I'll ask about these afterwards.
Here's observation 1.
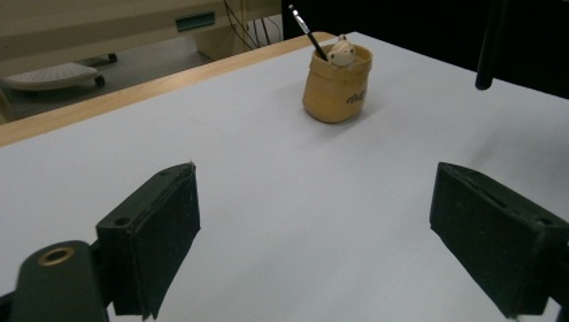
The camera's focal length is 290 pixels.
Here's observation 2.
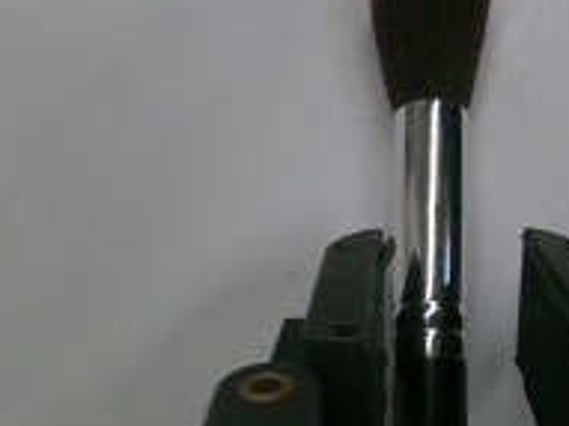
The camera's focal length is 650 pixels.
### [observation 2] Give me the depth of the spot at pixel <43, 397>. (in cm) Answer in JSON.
{"result_cm": 11.4}

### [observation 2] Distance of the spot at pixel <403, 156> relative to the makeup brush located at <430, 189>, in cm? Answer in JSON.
{"result_cm": 0.8}

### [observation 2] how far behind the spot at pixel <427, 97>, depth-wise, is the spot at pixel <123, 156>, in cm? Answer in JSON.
{"result_cm": 2.8}

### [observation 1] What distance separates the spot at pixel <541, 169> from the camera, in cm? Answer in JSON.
{"result_cm": 31.7}

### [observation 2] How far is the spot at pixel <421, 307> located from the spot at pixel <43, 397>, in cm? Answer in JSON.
{"result_cm": 6.7}

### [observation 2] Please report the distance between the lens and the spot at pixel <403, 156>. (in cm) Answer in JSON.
{"result_cm": 10.0}

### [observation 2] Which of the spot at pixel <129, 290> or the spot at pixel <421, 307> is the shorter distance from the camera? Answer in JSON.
{"result": "spot at pixel <421, 307>"}

